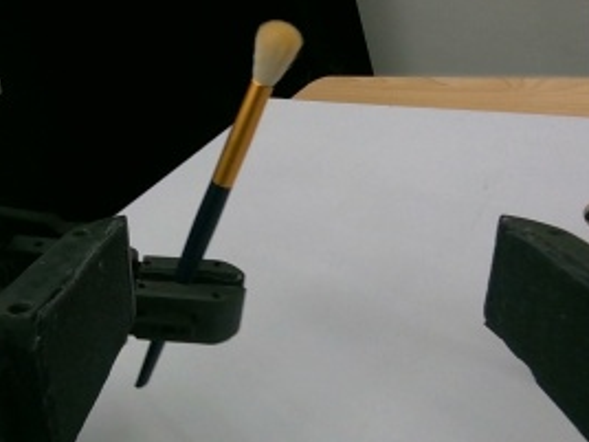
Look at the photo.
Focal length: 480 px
The spot at pixel 240,368 sits 0.30 m from the camera.
The depth of the spot at pixel 29,379 is 0.06 m.
The direct distance between the spot at pixel 253,249 and the spot at pixel 29,416 works out to 0.33 m.
From the spot at pixel 29,379 to the spot at pixel 434,25 it is 1.66 m.
Looking through the camera, the spot at pixel 434,25 is about 1.52 m away.
Looking through the camera, the spot at pixel 253,249 is about 0.39 m away.
